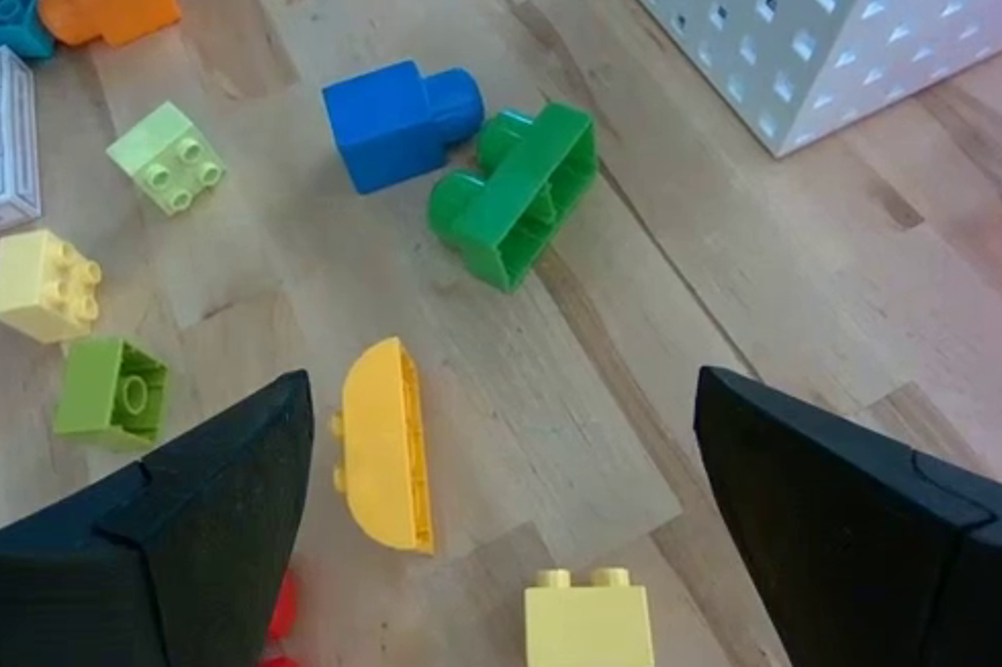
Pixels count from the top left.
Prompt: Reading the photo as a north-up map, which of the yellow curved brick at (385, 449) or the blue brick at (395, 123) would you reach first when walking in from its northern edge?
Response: the blue brick

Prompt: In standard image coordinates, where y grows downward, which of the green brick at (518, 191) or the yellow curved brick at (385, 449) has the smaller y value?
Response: the green brick

